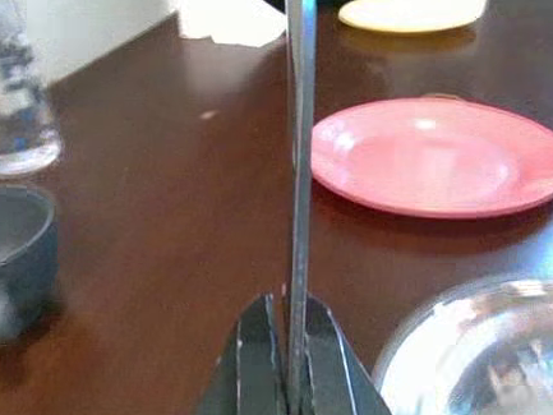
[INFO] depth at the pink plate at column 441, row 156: 40.3 cm.
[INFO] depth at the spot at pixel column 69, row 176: 41.4 cm.
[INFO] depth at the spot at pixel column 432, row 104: 47.0 cm.
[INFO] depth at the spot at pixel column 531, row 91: 51.1 cm.
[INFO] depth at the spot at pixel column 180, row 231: 33.8 cm.
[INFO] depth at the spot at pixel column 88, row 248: 32.6 cm.
